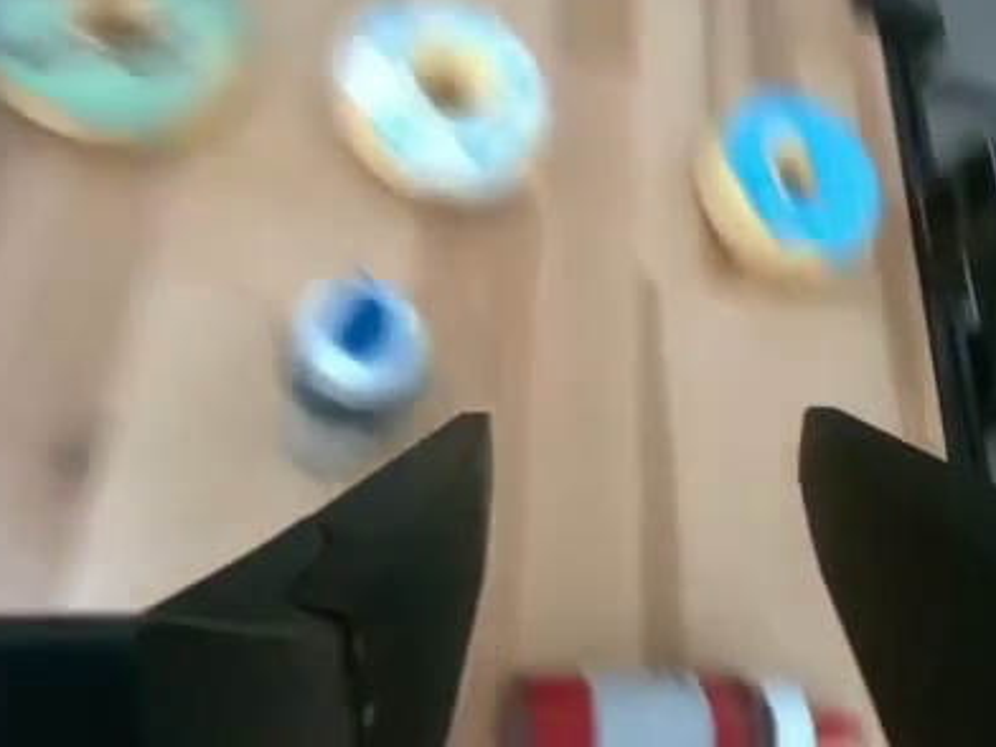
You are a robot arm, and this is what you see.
If you compare the green donut and the small red bottle, the one nearest the gripper jaws is the small red bottle.
